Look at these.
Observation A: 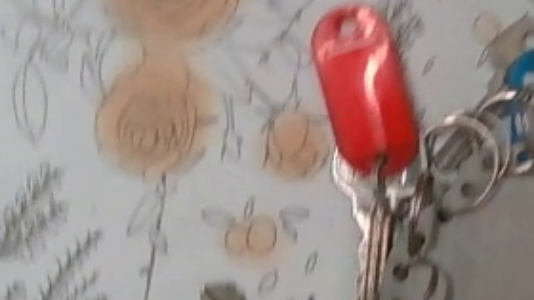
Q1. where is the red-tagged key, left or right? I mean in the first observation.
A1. Right

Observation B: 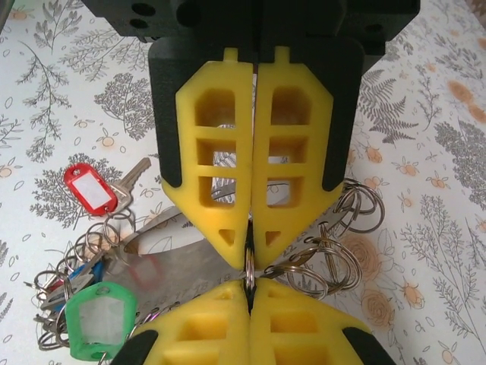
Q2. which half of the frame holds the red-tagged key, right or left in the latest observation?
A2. Left

